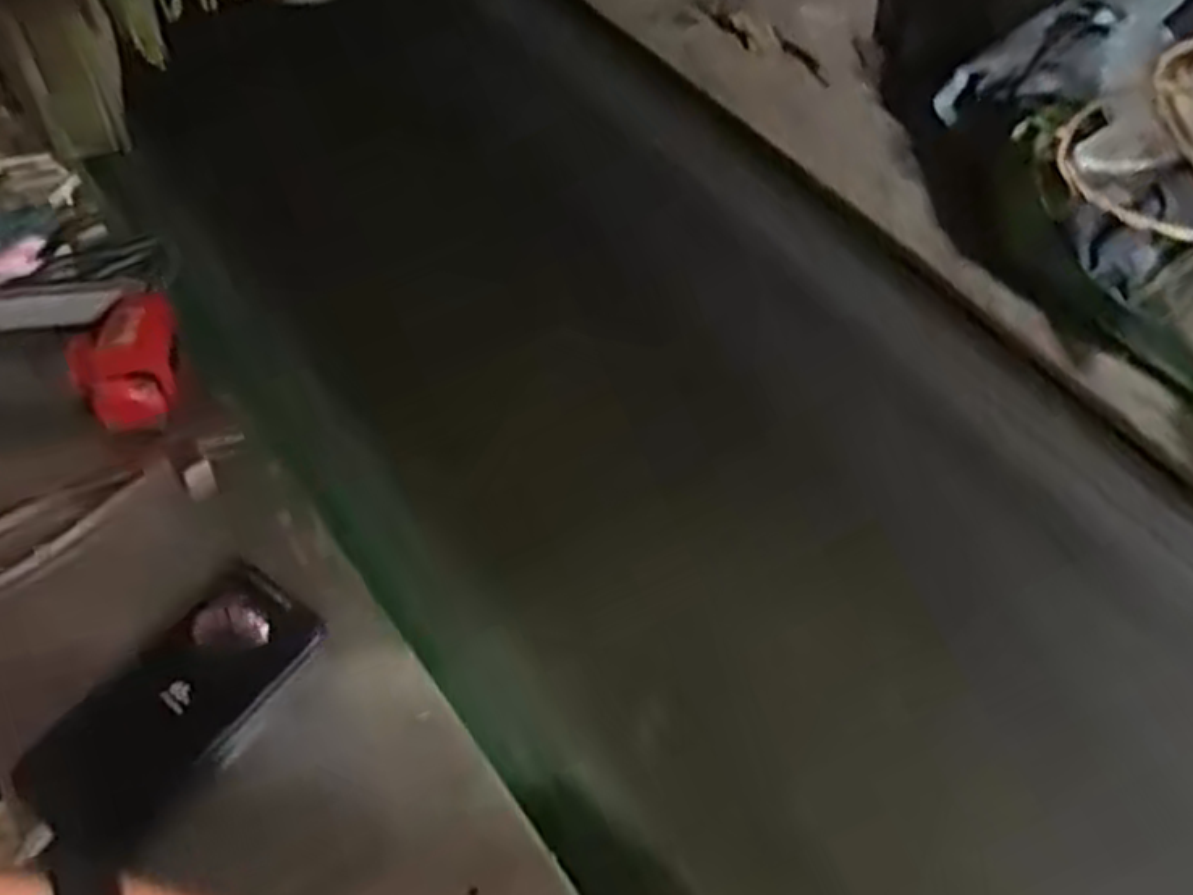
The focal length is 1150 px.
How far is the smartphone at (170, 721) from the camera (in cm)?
63.6
